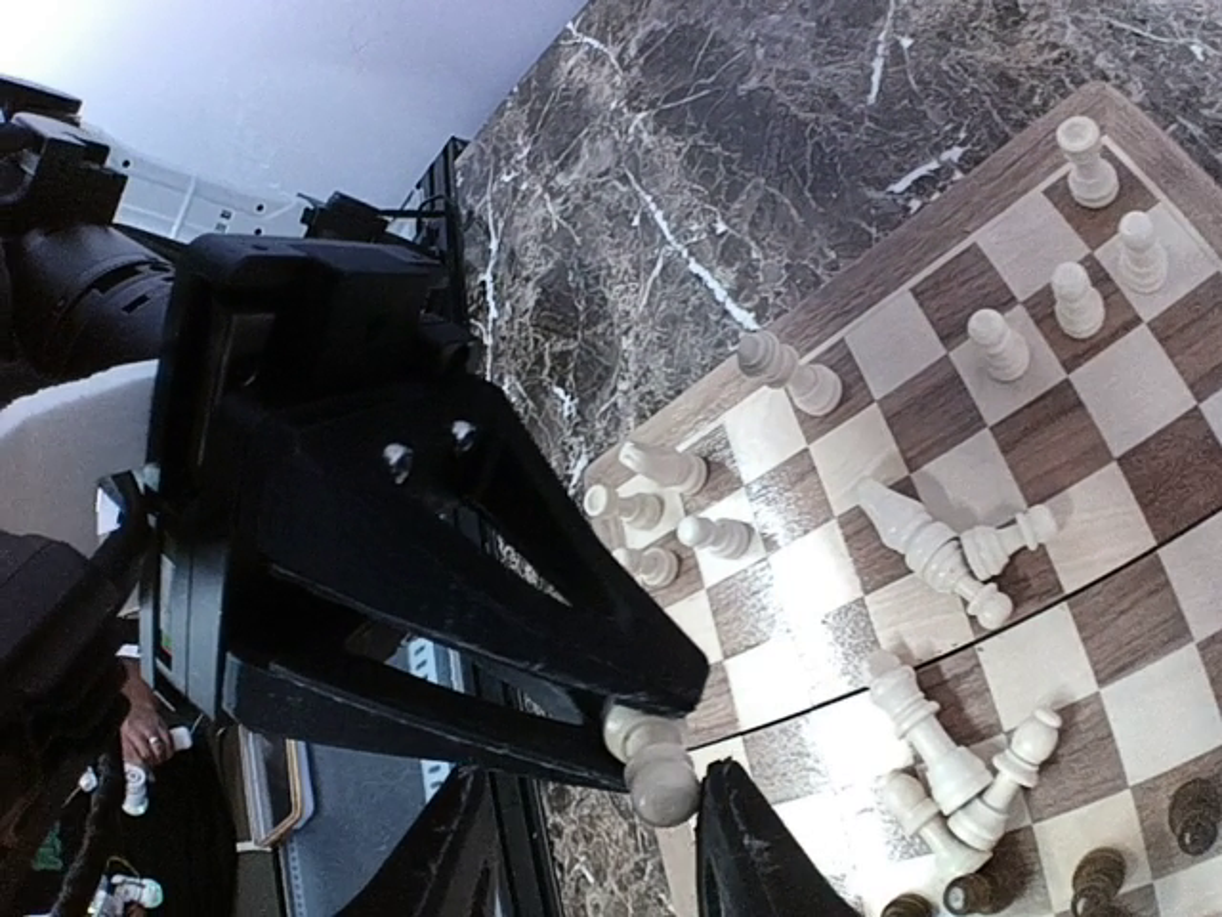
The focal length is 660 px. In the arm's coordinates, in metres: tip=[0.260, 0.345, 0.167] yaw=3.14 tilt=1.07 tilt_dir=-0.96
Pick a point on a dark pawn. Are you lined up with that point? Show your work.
Dark pawn: at (1100, 870)
Where the gripper would land, going straight down: (885, 730)
Gap right in the picture ≈ 0.064 m
Gap up in the picture ≈ -0.045 m
Picture right, in the arm's axes = (cos(yaw), sin(yaw)) = (cos(3.14), sin(3.14)) = (-1.000, 0.002)
Picture up, in the arm's axes = (-sin(yaw), cos(yaw)) = (-0.002, -1.000)
Move = gap right * picture right + gap up * picture up = 0.064 * (-1.000, 0.002) + (-0.045) * (-0.002, -1.000) = (-0.064, 0.045) m
New position = tip + move = (0.260, 0.345) + (-0.064, 0.045) = (0.196, 0.390) m
Length of the move = sqrt((-0.064)^2 + 0.045^2) = 0.078 m
Lined up (within 0.02 m)? 0.078 >= 0.02, so no
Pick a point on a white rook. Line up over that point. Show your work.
White rook: at (1093, 176)
Where the gripper would land, going straight down: (885, 730)
Gap right in the picture ≈ 0.104 m
Gap up in the picture ≈ 0.149 m
Picture right, in the arm's axes = (cos(yaw), sin(yaw)) = (cos(3.14), sin(3.14)) = (-1.000, 0.002)
Picture up, in the arm's axes = (-sin(yaw), cos(yaw)) = (-0.002, -1.000)
Move = gap right * picture right + gap up * picture up = 0.104 * (-1.000, 0.002) + 0.149 * (-0.002, -1.000) = (-0.104, -0.149) m
New position = tip + move = (0.260, 0.345) + (-0.104, -0.149) = (0.156, 0.196) m
Length of the move = sqrt((-0.104)^2 + (-0.149)^2) = 0.182 m
Lined up before the move (within 0.02 m)? 0.182 >= 0.02, so no
